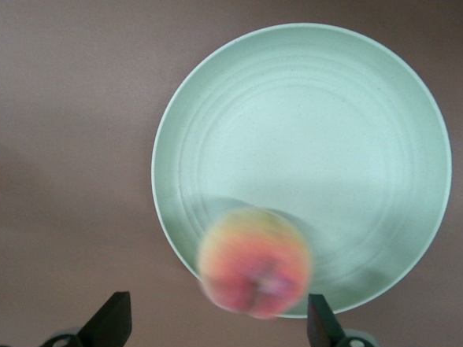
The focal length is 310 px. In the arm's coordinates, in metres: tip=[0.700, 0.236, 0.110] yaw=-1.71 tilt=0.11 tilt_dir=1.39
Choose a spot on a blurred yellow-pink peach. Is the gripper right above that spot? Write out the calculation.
Blurred yellow-pink peach: pixel (254, 261)
Going straight down, the gripper lands at: (234, 265)
Offset right in the picture ≈ 0.015 m
Offset up in the picture ≈ 0.002 m
Picture right, in the arm's axes = (cos(yaw), sin(yaw)) = (cos(-1.71), sin(-1.71)) = (-0.139, -0.990)
Picture up, in the arm's axes = (-sin(yaw), cos(yaw)) = (0.990, -0.139)
Move = offset right · picture right + offset up · picture up = 0.015 · (-0.139, -0.990) + 0.002 · (0.990, -0.139) = (0.000, -0.015) m
Target = tip + move = (0.700, 0.236) + (0.000, -0.015) = (0.700, 0.221) m
Distance to move = √(0.000² + (-0.015)²) = 0.015 m
Lined up (within 0.02 m)? 0.015 < 0.02, so yes
